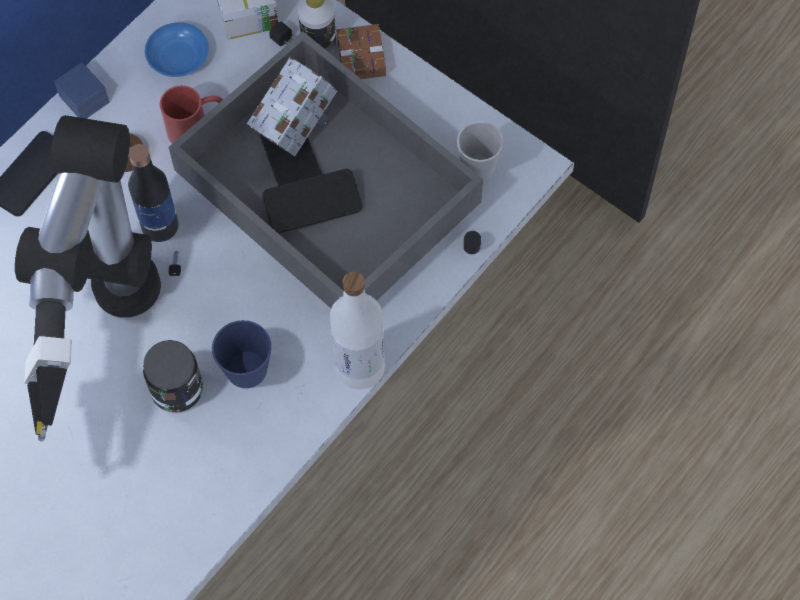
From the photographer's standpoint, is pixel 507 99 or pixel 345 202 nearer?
pixel 345 202

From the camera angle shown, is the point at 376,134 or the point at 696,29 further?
the point at 696,29

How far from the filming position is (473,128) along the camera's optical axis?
2752mm

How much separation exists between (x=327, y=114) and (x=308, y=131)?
7.1cm

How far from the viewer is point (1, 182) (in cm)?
279.3

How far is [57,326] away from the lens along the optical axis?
242.1cm

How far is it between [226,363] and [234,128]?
423 millimetres

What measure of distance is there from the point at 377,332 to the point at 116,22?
98.5cm

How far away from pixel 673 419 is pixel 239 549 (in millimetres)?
852

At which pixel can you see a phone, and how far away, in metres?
(312,200), 2.750 metres

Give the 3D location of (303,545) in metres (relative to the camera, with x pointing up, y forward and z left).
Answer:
(-0.452, 3.190, 0.178)

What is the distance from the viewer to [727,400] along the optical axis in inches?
130.05

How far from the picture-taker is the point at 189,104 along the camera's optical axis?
9.251ft

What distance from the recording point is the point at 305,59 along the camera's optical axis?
287.4 cm

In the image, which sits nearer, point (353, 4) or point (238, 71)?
point (238, 71)

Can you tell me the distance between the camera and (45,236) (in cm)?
242.7

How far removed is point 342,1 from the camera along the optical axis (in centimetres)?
369.8

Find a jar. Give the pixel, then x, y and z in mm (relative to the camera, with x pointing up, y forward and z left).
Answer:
[172,376], at (-112, 2543, 334)

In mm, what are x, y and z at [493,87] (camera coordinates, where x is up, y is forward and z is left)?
(423, 3452, -186)
